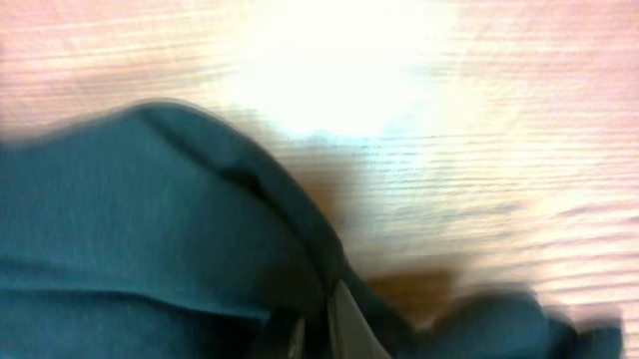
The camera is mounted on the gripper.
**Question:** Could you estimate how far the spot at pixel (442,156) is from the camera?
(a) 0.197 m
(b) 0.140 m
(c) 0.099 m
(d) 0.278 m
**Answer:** a

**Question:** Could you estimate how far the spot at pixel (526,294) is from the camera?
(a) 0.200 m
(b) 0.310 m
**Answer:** a

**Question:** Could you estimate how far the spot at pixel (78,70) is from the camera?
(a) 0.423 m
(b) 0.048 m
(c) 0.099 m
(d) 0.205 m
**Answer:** d

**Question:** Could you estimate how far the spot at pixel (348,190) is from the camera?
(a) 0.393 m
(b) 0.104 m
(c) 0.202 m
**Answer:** c

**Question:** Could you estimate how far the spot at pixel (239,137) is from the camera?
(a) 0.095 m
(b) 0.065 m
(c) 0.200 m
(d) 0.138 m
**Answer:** c

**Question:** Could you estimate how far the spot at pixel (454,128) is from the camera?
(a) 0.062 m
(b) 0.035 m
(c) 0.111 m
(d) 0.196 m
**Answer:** d

